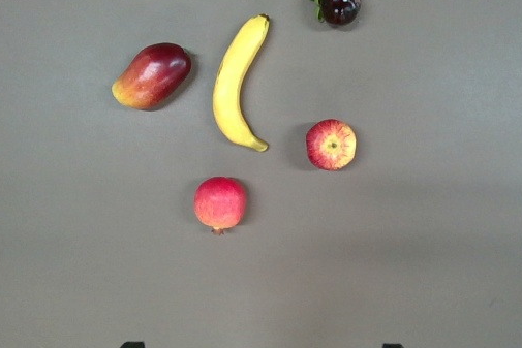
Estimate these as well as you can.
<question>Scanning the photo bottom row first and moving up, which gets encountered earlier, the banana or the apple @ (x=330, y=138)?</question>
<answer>The apple</answer>
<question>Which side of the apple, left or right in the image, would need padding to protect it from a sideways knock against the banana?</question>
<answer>Left</answer>
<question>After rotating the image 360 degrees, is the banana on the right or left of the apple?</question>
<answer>Left</answer>
